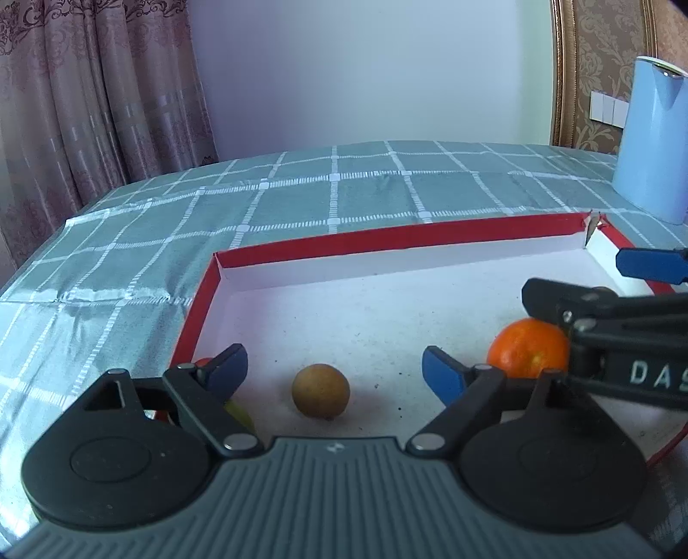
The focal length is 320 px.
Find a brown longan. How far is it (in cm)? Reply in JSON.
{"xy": [320, 390], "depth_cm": 13.3}
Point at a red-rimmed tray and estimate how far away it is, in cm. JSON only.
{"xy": [202, 301], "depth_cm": 18.6}
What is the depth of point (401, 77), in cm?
86.4
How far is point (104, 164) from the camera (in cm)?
67.2
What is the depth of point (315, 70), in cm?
91.4
